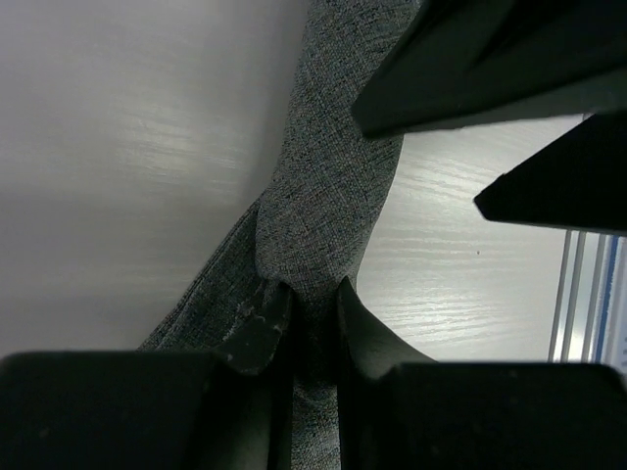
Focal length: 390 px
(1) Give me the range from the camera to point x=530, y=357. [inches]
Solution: 10.3 in or so.
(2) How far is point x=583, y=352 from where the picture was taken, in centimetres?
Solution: Roughly 29.6 cm from the viewpoint.
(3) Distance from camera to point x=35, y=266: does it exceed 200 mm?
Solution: no
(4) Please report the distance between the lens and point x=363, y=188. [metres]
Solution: 0.135 m or so.
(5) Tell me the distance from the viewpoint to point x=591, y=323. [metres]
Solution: Depth: 0.298 m.
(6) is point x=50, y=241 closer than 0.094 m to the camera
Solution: no
